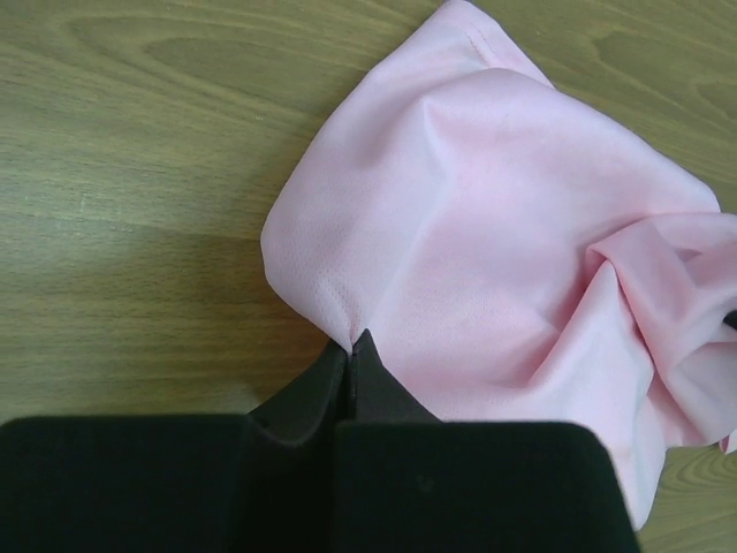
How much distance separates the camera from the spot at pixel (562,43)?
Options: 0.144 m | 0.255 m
0.255 m
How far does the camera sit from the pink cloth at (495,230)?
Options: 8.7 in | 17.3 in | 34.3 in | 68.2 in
8.7 in
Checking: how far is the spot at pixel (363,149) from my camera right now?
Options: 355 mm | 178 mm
178 mm
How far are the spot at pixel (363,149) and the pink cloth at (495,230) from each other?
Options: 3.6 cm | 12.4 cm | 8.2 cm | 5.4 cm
8.2 cm
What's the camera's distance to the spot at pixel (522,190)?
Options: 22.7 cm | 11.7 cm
22.7 cm
